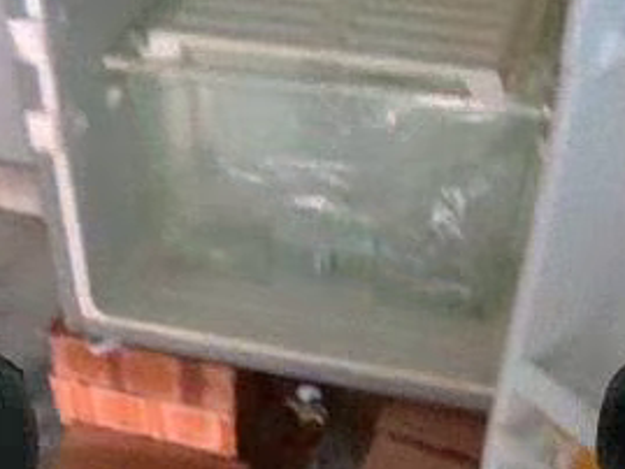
### pixel 449,149 further than 30 centimeters from cam
True or false?
true

### Can you tell me whether pixel 616,233 or pixel 26,80 is closer to the camera?
pixel 616,233

### distance pixel 221,33 and pixel 486,237
29.1 centimeters

